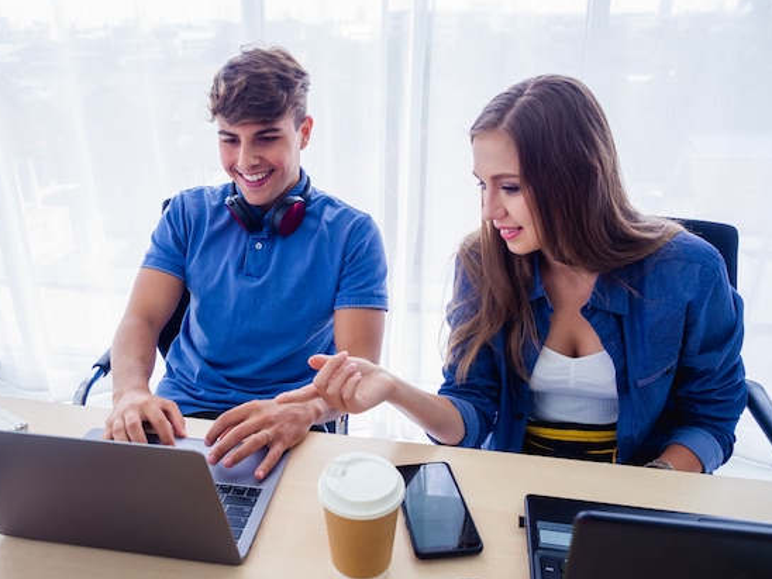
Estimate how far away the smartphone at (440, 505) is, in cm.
74.7
